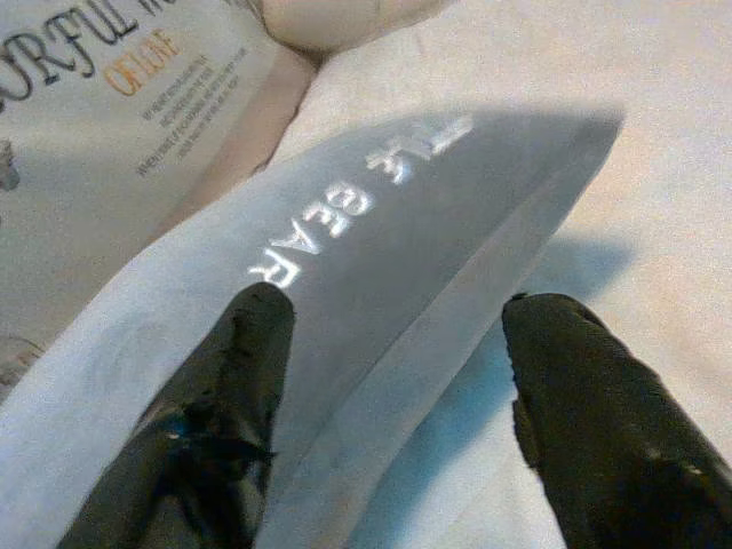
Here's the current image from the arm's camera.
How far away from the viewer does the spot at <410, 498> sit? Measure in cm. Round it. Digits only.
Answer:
26
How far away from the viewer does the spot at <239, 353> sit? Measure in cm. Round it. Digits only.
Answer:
8
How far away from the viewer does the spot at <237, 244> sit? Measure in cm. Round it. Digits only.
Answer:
21
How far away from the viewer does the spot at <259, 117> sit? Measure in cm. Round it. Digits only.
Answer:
80
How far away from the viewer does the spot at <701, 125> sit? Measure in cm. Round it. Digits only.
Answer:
36
